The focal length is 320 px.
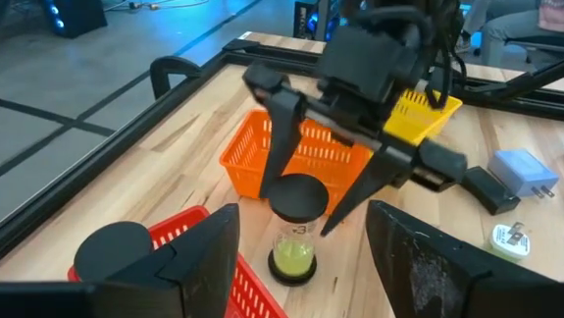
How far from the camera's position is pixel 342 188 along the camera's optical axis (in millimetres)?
318

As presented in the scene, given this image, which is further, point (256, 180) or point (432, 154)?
point (256, 180)

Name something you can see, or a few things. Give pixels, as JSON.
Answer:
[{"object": "orange basket", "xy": [257, 160]}]

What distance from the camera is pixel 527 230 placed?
0.346 meters

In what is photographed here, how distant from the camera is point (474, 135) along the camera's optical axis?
1.566 feet

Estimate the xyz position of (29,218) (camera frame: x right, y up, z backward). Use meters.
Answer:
(-0.262, -0.062, -0.323)

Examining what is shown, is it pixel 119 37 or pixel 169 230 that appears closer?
pixel 169 230

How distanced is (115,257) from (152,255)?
0.498ft

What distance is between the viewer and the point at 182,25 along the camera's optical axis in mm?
3343

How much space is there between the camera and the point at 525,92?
0.517 meters

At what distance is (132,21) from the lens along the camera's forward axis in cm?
341.9

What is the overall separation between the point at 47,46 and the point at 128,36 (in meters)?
0.703

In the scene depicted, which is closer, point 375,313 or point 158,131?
point 375,313

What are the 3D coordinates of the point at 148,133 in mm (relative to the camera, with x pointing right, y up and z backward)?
(-196, 37, -462)

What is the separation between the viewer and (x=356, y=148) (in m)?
0.389

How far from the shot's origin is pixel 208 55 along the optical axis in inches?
109.06

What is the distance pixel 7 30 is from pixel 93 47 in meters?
1.068

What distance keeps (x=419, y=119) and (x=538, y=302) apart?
0.481 m
